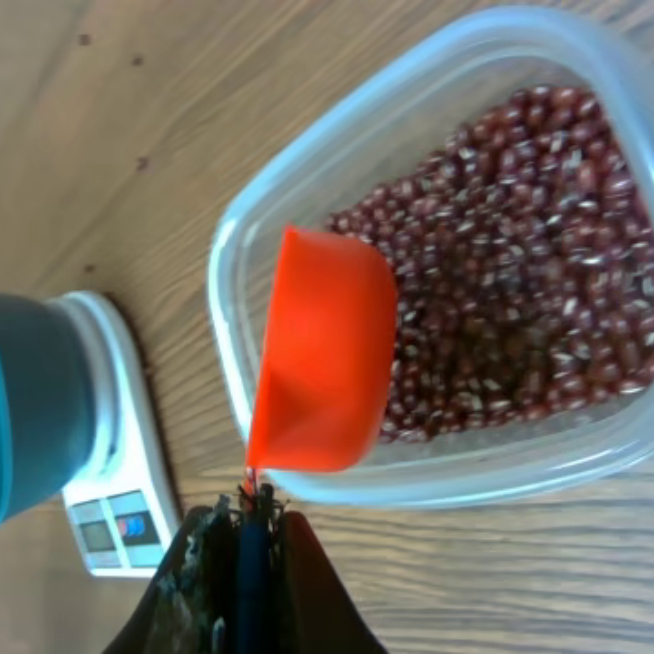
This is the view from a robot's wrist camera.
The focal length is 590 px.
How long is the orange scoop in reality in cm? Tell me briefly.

In real life, the orange scoop is about 6.0 centimeters long.

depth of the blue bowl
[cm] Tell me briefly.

The camera is separated from the blue bowl by 35.0 centimeters.

